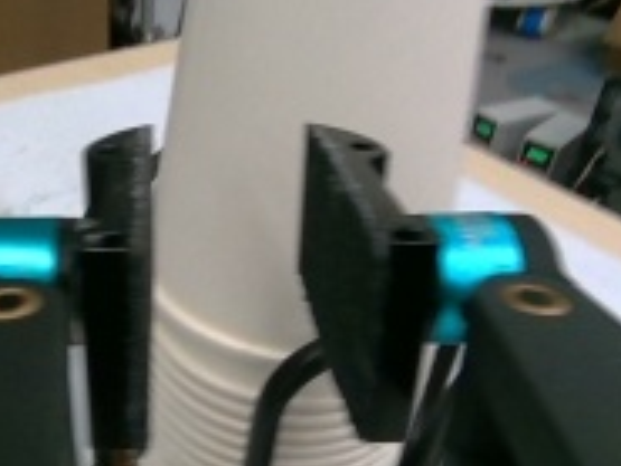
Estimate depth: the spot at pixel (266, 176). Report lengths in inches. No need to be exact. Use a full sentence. The spot at pixel (266, 176) appears at a camera distance of 6 inches.
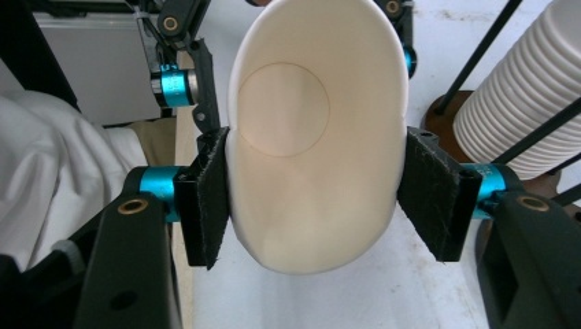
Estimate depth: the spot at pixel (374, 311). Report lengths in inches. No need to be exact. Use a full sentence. The spot at pixel (374, 311) appears at a camera distance of 7 inches.
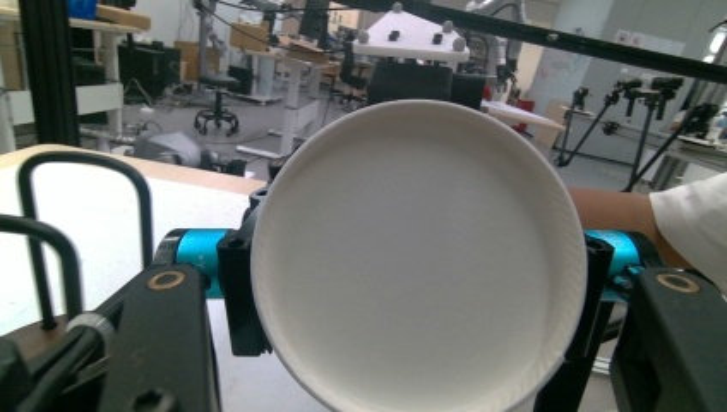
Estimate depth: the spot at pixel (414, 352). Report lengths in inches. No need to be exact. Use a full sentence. The spot at pixel (414, 352) appears at a camera distance of 3 inches.
